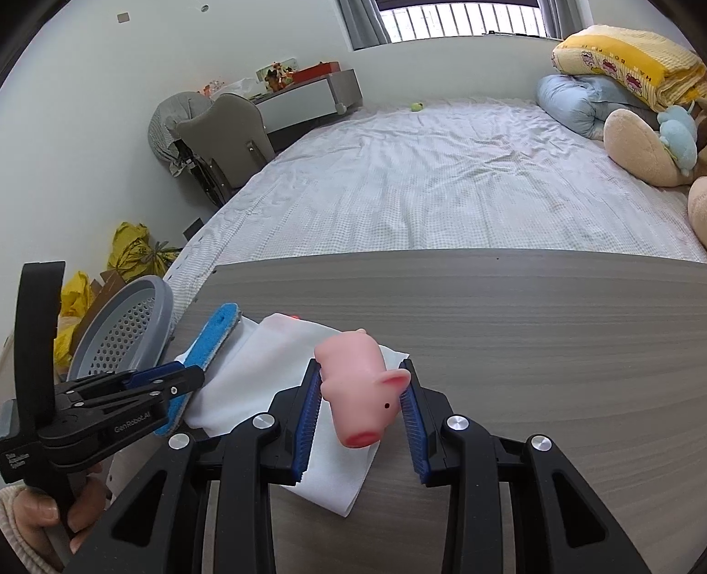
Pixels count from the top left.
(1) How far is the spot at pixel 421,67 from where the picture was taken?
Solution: 117.4cm.
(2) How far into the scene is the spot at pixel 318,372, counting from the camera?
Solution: 10.7cm.
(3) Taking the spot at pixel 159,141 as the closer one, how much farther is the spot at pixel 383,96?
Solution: 24.2cm.
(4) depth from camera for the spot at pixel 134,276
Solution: 107.6cm.
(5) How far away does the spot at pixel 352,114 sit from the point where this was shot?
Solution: 131.2cm.
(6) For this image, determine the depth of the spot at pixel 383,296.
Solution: 22.3cm.
